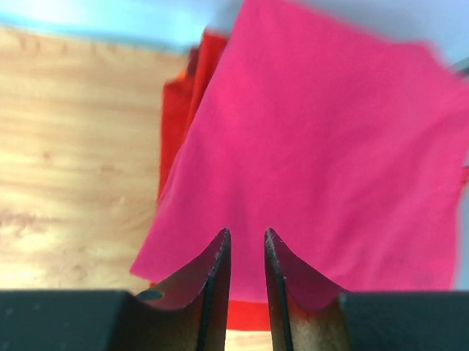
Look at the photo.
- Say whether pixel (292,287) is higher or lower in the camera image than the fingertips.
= lower
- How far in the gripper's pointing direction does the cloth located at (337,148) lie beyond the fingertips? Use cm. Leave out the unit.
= 9.7
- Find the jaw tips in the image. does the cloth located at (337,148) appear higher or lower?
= higher
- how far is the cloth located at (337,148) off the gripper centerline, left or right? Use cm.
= right 6.5
